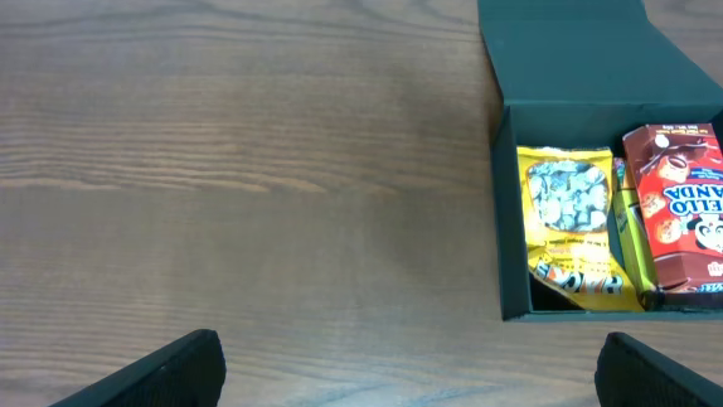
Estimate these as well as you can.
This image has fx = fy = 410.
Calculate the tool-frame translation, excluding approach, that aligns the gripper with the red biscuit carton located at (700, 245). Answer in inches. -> Right by 8.9 in; down by 3.5 in.
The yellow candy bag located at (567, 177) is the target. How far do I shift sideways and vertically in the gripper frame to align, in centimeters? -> Right by 15.0 cm; down by 6.8 cm.
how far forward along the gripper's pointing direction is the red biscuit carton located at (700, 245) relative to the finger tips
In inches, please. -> Approximately 7.8 in.
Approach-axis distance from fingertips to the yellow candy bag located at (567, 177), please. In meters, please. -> Approximately 0.286 m.
